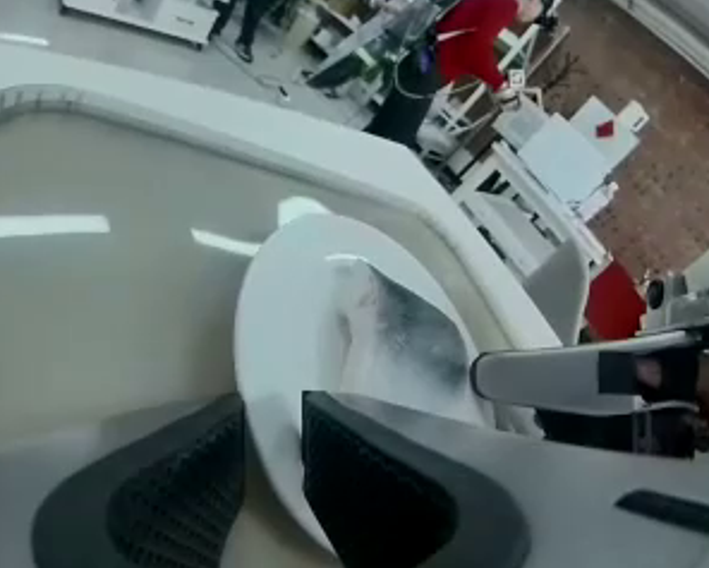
pixel (128, 262) z-depth: 0.120 metres
pixel (449, 248) z-depth: 0.346 metres
pixel (485, 377) z-depth: 0.194 metres
pixel (597, 125) z-depth: 2.596 metres
pixel (286, 363) z-depth: 0.138 metres
